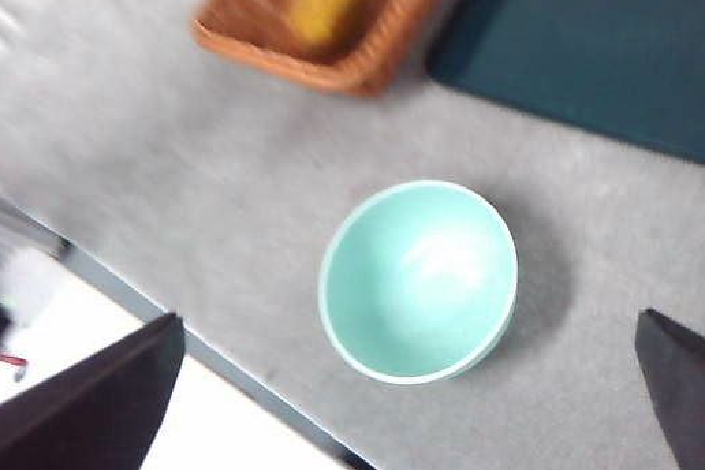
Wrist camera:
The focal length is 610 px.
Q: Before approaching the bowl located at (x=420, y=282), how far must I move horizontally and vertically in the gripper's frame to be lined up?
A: right 0.6 centimetres, then down 13.6 centimetres
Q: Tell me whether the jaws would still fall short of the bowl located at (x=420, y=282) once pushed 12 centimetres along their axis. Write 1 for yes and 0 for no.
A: 1
